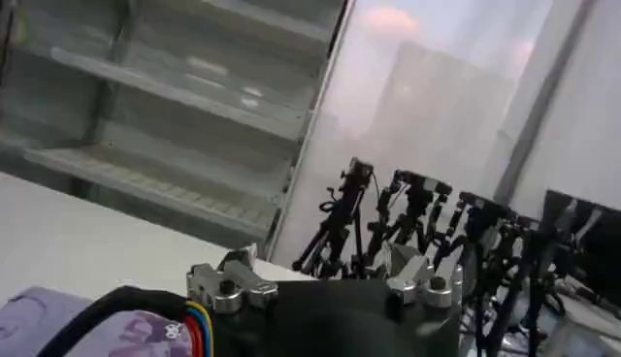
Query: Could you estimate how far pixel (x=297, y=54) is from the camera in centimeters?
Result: 140
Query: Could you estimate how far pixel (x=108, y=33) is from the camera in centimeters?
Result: 133
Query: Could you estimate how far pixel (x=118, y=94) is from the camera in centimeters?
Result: 143
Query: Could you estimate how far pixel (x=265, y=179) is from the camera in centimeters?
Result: 147
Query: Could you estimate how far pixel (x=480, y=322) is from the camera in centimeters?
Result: 132
